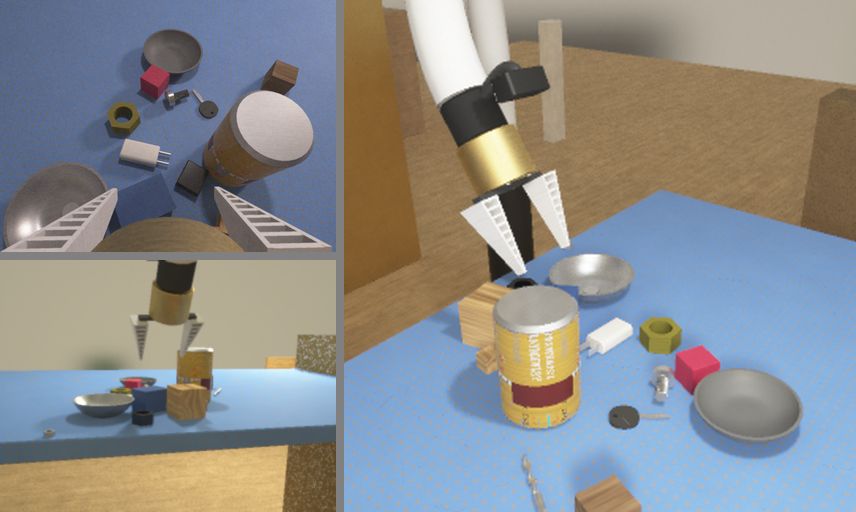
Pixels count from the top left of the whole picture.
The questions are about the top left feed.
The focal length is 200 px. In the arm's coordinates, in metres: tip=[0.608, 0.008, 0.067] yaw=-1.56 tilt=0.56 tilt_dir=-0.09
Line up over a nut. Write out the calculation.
Nut: pixel (121, 110)
Spot straight below the gripper: (162, 200)
Gap right in the image ≈ -0.056 m
Gap up in the image ≈ 0.121 m
Image right, in the arm's axes = (cos(yaw), sin(yaw)) = (cos(-1.56), sin(-1.56)) = (0.011, -1.000)
Image up, in the arm's axes = (-sin(yaw), cos(yaw)) = (1.000, 0.011)
Move = gap right × image right + gap up × image up = -0.056 × (0.011, -1.000) + 0.121 × (1.000, 0.011) = (0.120, 0.057) m
Target = tip + move = (0.608, 0.008) + (0.120, 0.057) = (0.728, 0.065) m
Distance to move = √(0.120² + 0.057²) = 0.133 m
Lined up already (within 0.02 m)? 0.133 ≥ 0.02, so no
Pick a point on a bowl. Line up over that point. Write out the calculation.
Bowl: pixel (49, 197)
Spot straight below the gripper: (162, 200)
Gap right in the image ≈ -0.128 m
Gap up in the image ≈ 0.006 m
Image right, in the arm's axes = (cos(yaw), sin(yaw)) = (cos(-1.56), sin(-1.56)) = (0.011, -1.000)
Image up, in the arm's axes = (-sin(yaw), cos(yaw)) = (1.000, 0.011)
Move = gap right × image right + gap up × image up = -0.128 × (0.011, -1.000) + 0.006 × (1.000, 0.011) = (0.005, 0.128) m
Target = tip + move = (0.608, 0.008) + (0.005, 0.128) = (0.613, 0.136) m
Distance to move = √(0.005² + 0.128²) = 0.128 m
Lined up already (within 0.02 m)? 0.128 ≥ 0.02, so no
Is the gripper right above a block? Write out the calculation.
Block: pixel (144, 200)
Spot straight below the gripper: (162, 200)
Gap right in the image ≈ -0.019 m
Gap up in the image ≈ -0.001 m
Image right, in the arm's axes = (cos(yaw), sin(yaw)) = (cos(-1.56), sin(-1.56)) = (0.011, -1.000)
Image up, in the arm's axes = (-sin(yaw), cos(yaw)) = (1.000, 0.011)
Move = gap right × image right + gap up × image up = -0.019 × (0.011, -1.000) + (-0.001) × (1.000, 0.011) = (-0.001, 0.019) m
Target = tip + move = (0.608, 0.008) + (-0.001, 0.019) = (0.607, 0.027) m
Distance to move = √((-0.001)² + 0.019²) = 0.019 m
Lined up (within 0.02 m)? 0.019 < 0.02, so yes
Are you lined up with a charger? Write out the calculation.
Charger: pixel (141, 153)
Spot straight below the gripper: (162, 200)
Gap right in the image ≈ -0.025 m
Gap up in the image ≈ 0.057 m
Image right, in the arm's axes = (cos(yaw), sin(yaw)) = (cos(-1.56), sin(-1.56)) = (0.011, -1.000)
Image up, in the arm's axes = (-sin(yaw), cos(yaw)) = (1.000, 0.011)
Move = gap right × image right + gap up × image up = -0.025 × (0.011, -1.000) + 0.057 × (1.000, 0.011) = (0.057, 0.026) m
Target = tip + move = (0.608, 0.008) + (0.057, 0.026) = (0.665, 0.034) m
Distance to move = √(0.057² + 0.026²) = 0.063 m
Lined up (within 0.02 m)? 0.063 ≥ 0.02, so no
